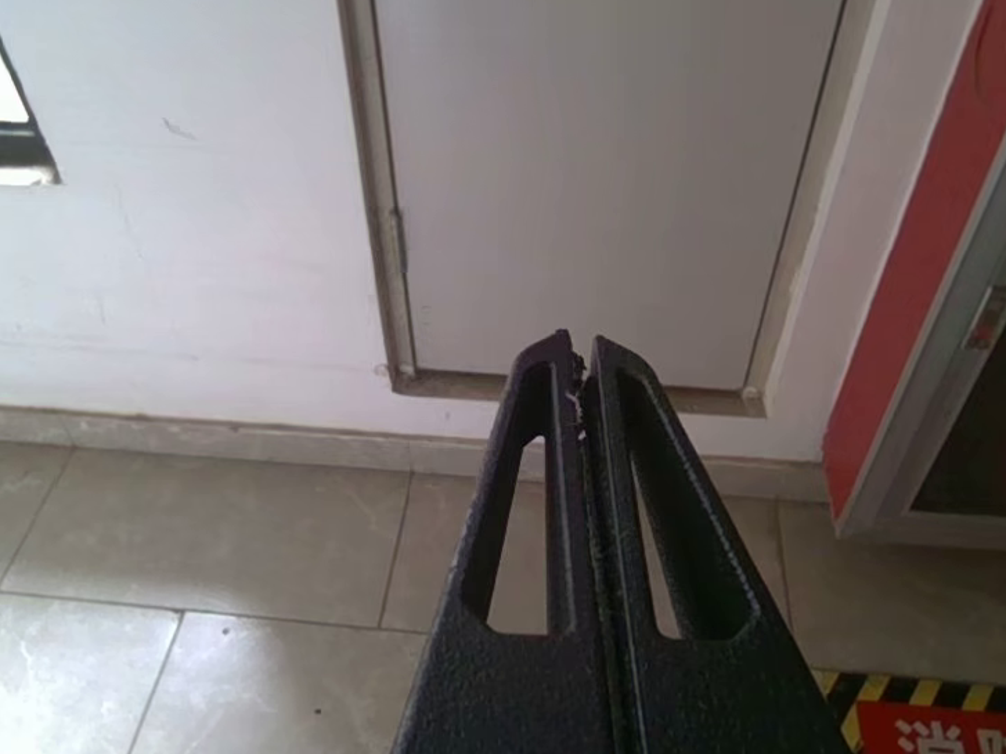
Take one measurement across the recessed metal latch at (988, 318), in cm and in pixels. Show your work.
True size ≈ 7.5 cm
Edge pixels: (976, 349), (1003, 285)
Size in the image = √((1003 − 976)² + (349 − 285)²) = 69 px
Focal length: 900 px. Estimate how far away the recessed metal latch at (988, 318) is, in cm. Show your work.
Distance from the camera = focal length × true size / size in the image = 900 × 7.5 / 69 = 97.8 cm
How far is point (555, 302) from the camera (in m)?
1.266
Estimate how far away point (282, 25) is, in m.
0.985
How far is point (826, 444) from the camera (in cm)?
130.2
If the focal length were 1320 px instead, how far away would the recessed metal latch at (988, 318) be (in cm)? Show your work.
Distance from the camera = focal length × true size / size in the image = 1320 × 7.5 / 69 = 143.5 cm
